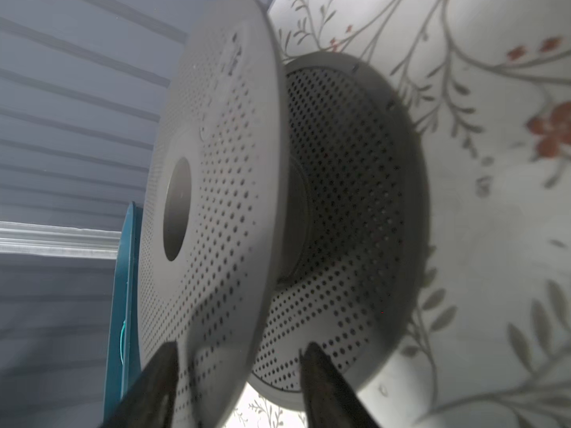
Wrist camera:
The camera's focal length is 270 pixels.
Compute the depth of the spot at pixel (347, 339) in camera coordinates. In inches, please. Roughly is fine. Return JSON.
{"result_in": 5}
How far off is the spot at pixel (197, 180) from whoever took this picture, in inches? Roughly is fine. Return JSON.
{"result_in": 4}
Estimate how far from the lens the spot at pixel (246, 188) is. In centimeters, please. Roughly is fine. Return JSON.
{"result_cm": 8}
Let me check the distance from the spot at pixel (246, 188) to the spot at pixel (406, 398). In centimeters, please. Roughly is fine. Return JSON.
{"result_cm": 9}
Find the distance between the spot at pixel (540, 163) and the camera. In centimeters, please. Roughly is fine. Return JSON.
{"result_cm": 8}
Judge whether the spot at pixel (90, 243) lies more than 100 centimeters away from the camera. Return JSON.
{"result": false}
